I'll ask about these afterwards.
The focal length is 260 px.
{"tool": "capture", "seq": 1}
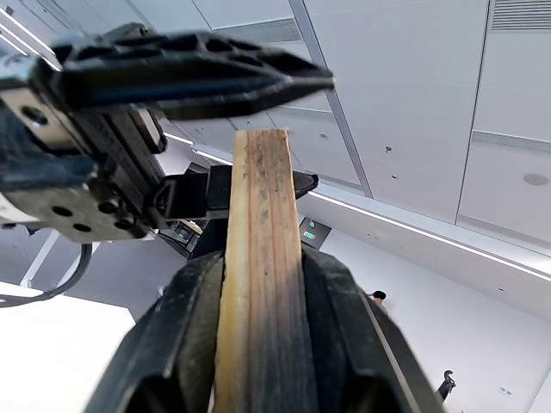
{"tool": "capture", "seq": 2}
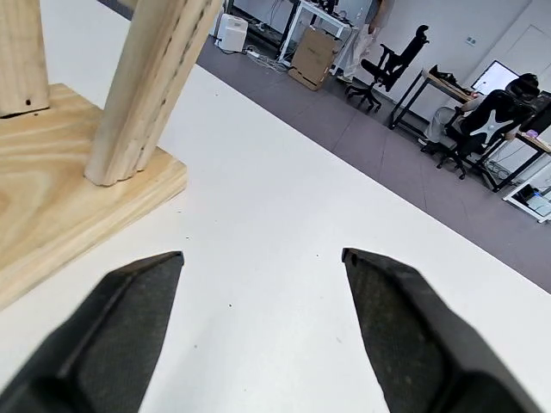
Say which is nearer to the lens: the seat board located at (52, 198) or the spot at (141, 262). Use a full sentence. Of the two, the seat board located at (52, 198) and the spot at (141, 262), the one nearest the camera is the spot at (141, 262).
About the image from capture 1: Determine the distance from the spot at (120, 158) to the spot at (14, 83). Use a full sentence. The spot at (120, 158) and the spot at (14, 83) are 0.042 metres apart.
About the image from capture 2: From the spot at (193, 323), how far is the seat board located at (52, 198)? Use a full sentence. The seat board located at (52, 198) lies at a distance from the spot at (193, 323) of about 0.114 metres.
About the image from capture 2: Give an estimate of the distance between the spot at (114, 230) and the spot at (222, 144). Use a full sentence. The spot at (222, 144) lies at a distance from the spot at (114, 230) of about 0.156 metres.
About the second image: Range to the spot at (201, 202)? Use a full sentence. From where the picture was taken, the spot at (201, 202) is about 0.220 metres away.
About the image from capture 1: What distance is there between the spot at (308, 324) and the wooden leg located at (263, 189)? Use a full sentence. The vector from the spot at (308, 324) to the wooden leg located at (263, 189) has a length of 0.055 metres.
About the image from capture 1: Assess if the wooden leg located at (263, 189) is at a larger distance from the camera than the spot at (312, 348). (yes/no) Yes.
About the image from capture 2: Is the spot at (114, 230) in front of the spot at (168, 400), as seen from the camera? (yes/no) No.
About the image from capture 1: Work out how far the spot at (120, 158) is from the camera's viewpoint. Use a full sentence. The estimated depth of the spot at (120, 158) from the camera is 0.115 metres.
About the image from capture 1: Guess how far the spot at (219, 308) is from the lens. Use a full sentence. From where the picture was taken, the spot at (219, 308) is about 0.080 metres away.
